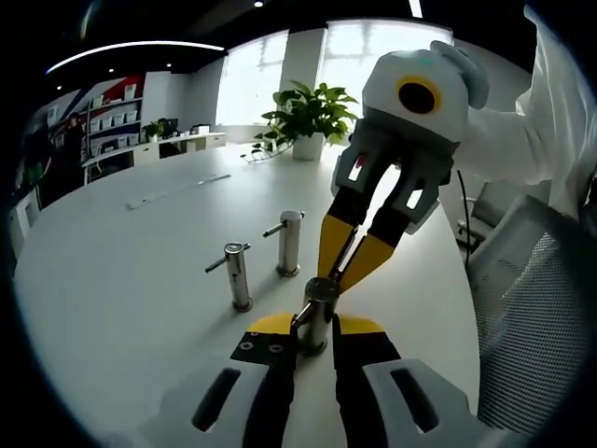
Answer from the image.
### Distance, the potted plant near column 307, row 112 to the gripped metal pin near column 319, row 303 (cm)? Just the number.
79.9

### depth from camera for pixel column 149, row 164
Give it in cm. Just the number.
62.1

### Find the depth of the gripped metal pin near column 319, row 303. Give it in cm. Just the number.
9.9

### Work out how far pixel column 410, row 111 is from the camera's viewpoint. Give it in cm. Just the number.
9.7

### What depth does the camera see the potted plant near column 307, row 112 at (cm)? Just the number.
71.2

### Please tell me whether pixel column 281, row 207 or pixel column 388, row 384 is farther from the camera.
pixel column 281, row 207

